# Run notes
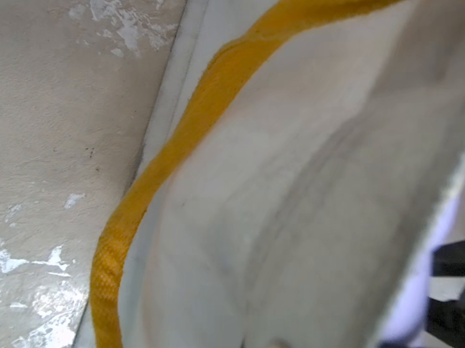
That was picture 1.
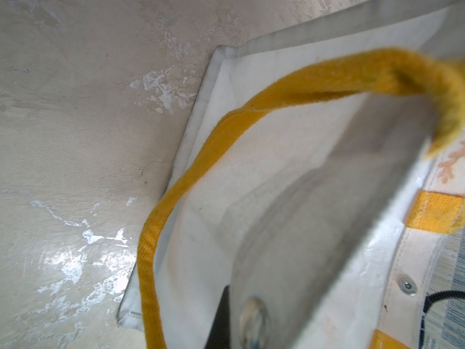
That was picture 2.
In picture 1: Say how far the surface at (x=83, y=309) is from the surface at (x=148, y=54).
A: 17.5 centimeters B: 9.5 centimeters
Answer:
A: 17.5 centimeters
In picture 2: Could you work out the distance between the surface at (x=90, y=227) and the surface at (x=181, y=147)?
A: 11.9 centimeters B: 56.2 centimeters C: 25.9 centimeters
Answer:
A: 11.9 centimeters
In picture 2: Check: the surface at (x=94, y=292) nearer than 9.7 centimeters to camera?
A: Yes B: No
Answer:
B: No
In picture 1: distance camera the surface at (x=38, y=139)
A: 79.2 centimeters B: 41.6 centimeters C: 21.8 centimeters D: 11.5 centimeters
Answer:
C: 21.8 centimeters
